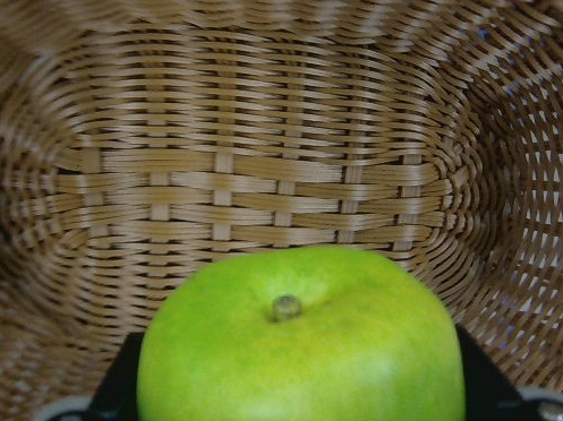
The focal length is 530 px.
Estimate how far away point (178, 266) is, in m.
0.26
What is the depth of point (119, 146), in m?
0.25
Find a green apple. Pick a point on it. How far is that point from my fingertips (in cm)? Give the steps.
Where the fingertips would meet: at (293, 348), depth ≈ 16.0 cm
Green apple: at (313, 337), depth ≈ 14.1 cm
Ahead = object depth - fingertip depth = 14.1 - 16.0 = -1.9 cm
Right of the fingertips ≈ 0.4 cm
Down from the fingertips ≈ -1.0 cm
Distance = √(ahead² + right² + down²) = √((-1.9)² + 0.4² + (-1.0)²) = 2.2 cm
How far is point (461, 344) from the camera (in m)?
0.14
